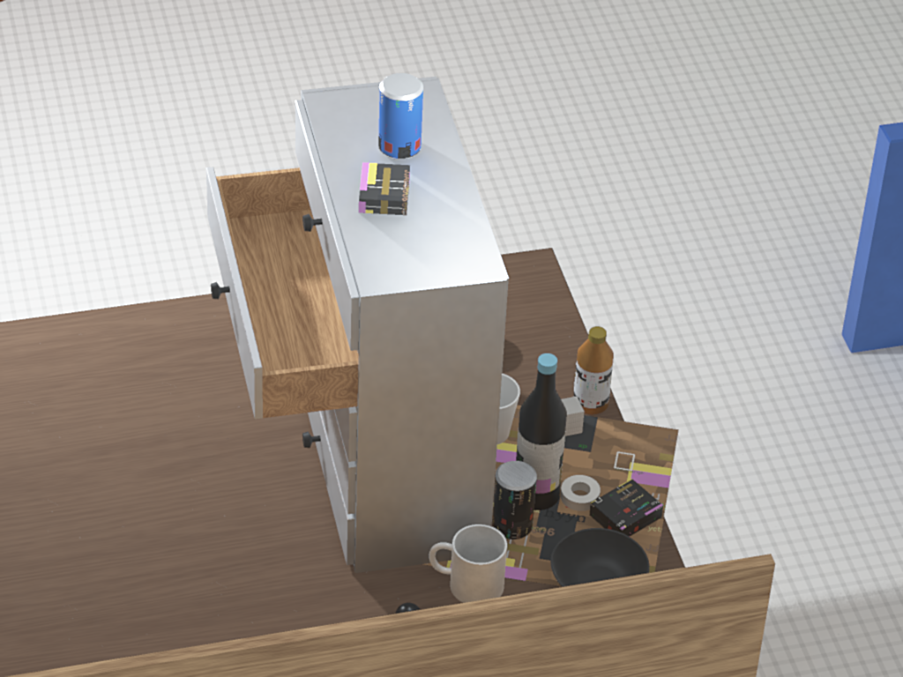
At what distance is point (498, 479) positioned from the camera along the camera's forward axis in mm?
4404

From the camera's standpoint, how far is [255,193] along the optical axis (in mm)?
4458

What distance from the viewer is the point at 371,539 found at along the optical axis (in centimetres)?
436.2

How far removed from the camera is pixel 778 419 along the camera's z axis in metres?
5.599

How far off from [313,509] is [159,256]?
1.515 meters

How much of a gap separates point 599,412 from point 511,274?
1.244 ft

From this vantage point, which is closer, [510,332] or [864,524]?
[510,332]

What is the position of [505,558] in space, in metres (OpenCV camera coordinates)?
(0.085, 0.344, 4.340)

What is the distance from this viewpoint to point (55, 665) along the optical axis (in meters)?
4.244

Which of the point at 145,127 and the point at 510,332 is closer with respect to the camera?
the point at 510,332

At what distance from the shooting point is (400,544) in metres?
4.385

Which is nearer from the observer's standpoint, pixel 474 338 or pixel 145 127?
pixel 474 338

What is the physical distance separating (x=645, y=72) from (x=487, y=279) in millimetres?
2480

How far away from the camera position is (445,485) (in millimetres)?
4315

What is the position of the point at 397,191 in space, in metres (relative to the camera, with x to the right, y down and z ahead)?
(-0.081, -0.219, 4.144)

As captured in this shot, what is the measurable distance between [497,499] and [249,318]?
547mm

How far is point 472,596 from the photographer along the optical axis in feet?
14.279

